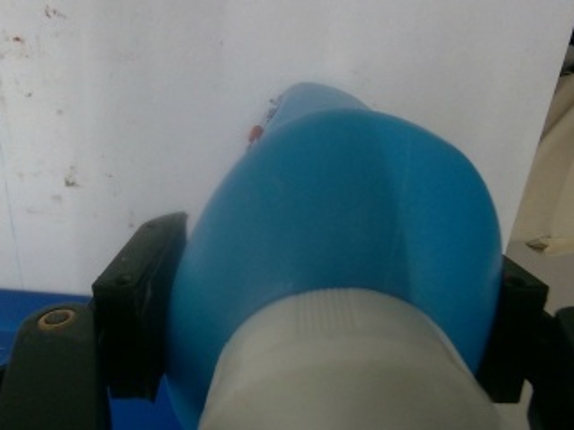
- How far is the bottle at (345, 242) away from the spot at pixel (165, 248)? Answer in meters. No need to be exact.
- 0.05m
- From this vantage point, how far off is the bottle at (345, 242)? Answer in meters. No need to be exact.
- 0.06m
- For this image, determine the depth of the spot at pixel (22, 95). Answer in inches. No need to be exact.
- 8in
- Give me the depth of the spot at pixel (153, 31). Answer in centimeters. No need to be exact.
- 20cm
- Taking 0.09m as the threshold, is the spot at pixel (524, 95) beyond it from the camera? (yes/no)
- Yes
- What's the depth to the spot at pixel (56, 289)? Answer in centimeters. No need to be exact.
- 25cm
